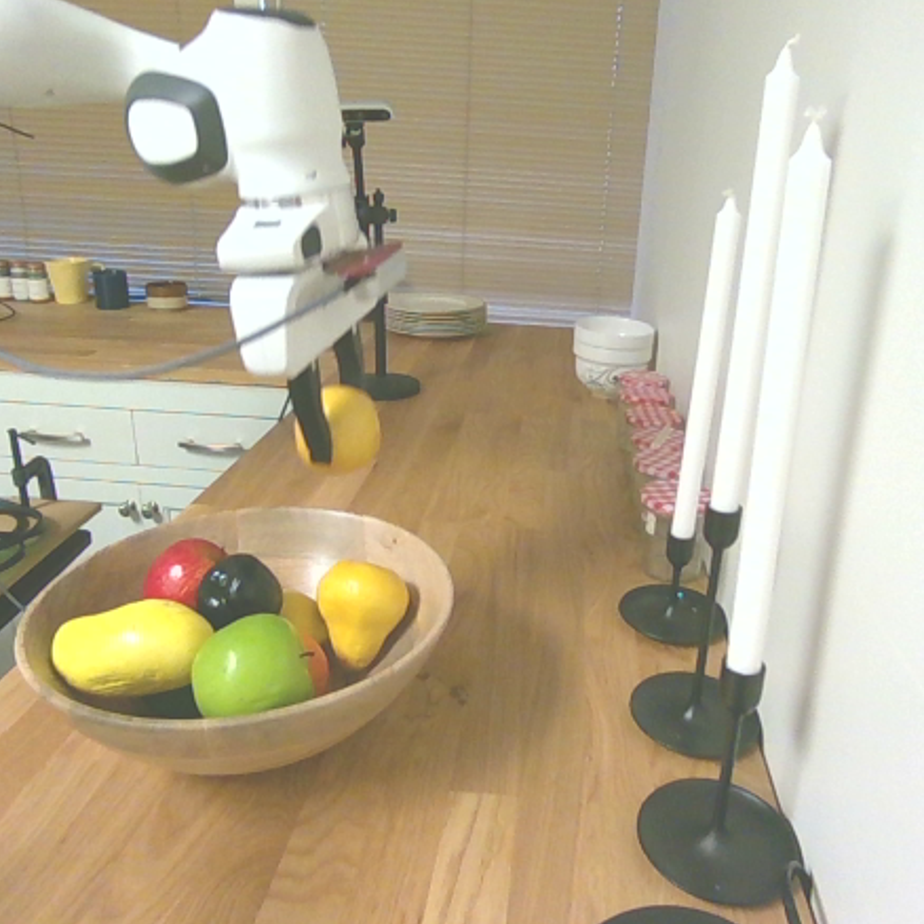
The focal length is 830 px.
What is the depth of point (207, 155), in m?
0.617
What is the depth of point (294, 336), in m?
0.621
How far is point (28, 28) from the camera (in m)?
0.695
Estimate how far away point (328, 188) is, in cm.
62.7
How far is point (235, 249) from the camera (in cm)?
59.4
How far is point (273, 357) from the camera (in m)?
0.607
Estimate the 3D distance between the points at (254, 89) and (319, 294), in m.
0.156
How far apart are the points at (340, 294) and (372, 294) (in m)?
0.067
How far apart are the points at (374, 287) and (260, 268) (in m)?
0.172
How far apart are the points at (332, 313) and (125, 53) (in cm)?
32.1
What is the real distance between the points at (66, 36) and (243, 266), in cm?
31.5
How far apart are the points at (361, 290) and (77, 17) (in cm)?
34.0
